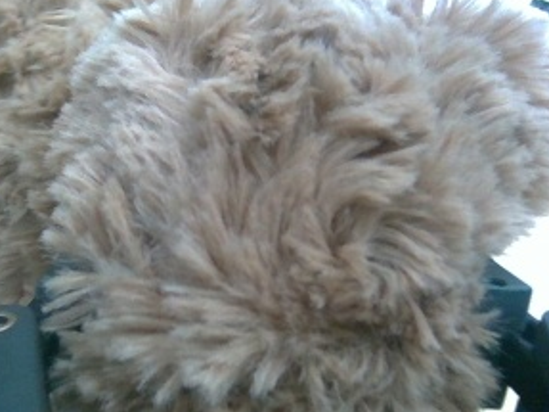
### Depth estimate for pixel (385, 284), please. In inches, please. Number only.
2.8

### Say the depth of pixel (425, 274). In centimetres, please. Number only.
7.2

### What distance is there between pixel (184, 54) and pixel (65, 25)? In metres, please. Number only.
0.040

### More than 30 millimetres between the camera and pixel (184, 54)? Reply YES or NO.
YES.

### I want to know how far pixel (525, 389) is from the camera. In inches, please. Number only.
3.0

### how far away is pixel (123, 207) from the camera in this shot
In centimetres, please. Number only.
7.2

